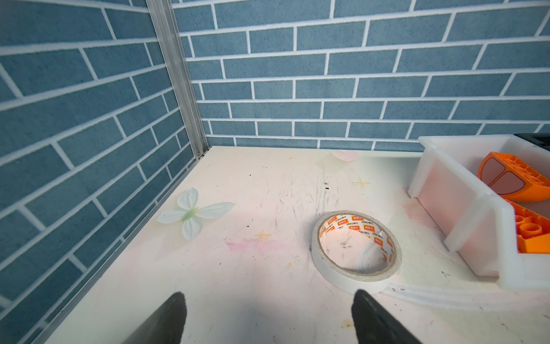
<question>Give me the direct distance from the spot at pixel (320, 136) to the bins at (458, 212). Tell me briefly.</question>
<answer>roughly 301 mm</answer>
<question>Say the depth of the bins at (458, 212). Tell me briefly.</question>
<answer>About 222 mm.</answer>
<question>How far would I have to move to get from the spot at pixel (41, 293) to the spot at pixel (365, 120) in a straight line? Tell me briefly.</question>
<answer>About 590 mm, straight-line.</answer>
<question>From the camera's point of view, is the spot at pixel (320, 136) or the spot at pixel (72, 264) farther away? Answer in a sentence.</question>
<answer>The farther one is the spot at pixel (320, 136).</answer>
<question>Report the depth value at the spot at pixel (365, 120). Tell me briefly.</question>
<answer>About 431 mm.</answer>
